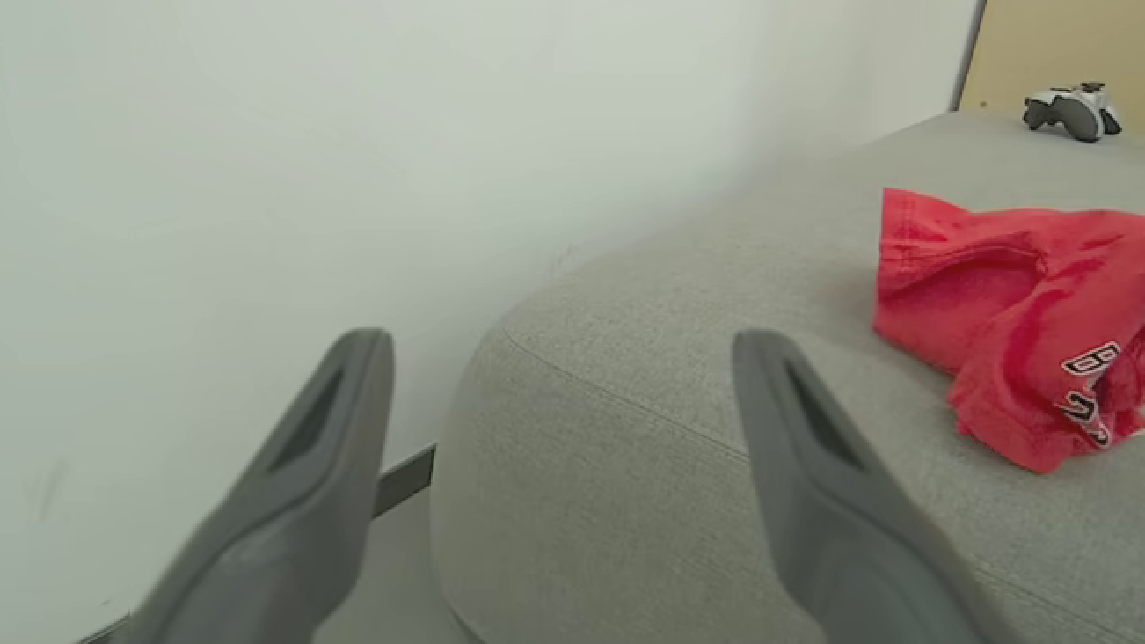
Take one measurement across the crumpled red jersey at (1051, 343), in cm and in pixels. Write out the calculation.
Actual size ≈ 13.9 cm
Opposite edges: (1038, 472), (1065, 211)
Size in the image = √((1065 − 1038)² + (472 − 211)²) = 262 px
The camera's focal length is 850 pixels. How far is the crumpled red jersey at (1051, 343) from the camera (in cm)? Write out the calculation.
Depth = focal length × actual size / size in the image = 850 × 13.9 / 262 = 45.1 cm
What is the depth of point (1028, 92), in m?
1.922
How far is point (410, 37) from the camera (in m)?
0.733
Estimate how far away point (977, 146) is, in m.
0.993
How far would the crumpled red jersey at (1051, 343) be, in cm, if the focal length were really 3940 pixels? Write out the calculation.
Depth = focal length × actual size / size in the image = 3940 × 13.9 / 262 = 209.0 cm
